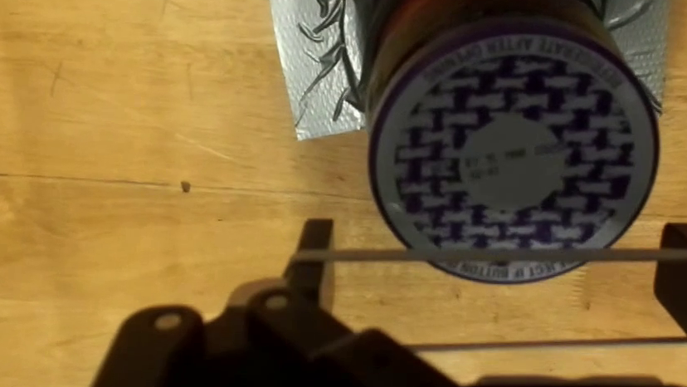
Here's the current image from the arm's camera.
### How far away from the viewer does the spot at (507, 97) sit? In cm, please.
Roughly 12.8 centimeters.

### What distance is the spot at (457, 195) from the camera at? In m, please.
0.141 meters or so.

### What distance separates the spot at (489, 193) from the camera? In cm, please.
The depth is 14.0 centimeters.

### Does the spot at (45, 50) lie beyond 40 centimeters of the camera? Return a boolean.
False

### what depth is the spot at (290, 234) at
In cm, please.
It's roughly 31.4 centimeters from the lens.

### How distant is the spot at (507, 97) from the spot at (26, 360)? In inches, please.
I'd say 13.7 inches.

